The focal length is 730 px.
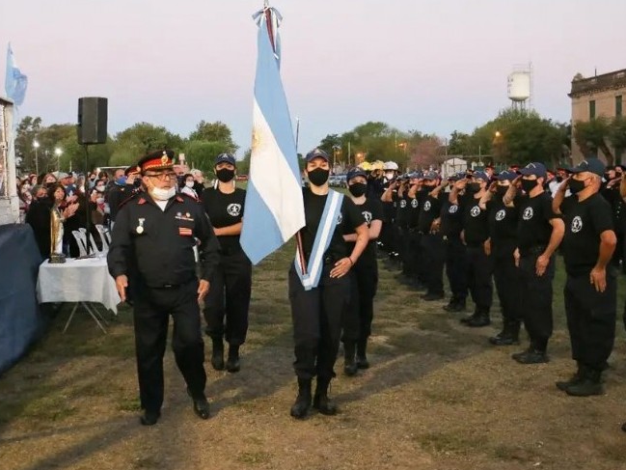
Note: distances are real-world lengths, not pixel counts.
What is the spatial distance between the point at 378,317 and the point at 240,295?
2.91 meters

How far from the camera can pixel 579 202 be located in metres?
6.06

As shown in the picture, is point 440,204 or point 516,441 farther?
point 440,204

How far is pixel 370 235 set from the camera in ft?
21.6

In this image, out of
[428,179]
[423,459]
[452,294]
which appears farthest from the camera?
[428,179]

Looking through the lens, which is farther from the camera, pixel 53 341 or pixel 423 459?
pixel 53 341

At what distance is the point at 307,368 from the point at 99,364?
8.27 ft

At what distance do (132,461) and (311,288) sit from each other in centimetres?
170

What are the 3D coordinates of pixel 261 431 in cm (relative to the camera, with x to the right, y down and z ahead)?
(-36, 138, 514)

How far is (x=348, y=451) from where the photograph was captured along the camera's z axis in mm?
4777

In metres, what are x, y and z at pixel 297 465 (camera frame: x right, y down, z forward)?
(-0.10, 1.42, 4.53)

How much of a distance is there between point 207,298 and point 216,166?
126cm

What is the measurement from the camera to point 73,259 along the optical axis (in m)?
8.61

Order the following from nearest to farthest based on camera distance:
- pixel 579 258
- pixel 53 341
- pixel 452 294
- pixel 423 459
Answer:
pixel 423 459 → pixel 579 258 → pixel 53 341 → pixel 452 294

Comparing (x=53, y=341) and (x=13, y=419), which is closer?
(x=13, y=419)

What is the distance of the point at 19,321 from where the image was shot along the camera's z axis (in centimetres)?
714

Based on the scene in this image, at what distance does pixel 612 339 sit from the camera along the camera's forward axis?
605cm

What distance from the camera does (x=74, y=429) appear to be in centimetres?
514

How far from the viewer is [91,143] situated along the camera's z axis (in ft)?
32.4

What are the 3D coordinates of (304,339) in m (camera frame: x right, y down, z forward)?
(-0.06, 0.76, 5.33)

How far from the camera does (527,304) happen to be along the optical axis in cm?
707

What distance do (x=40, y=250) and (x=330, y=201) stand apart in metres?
4.67

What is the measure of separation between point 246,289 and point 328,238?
176cm
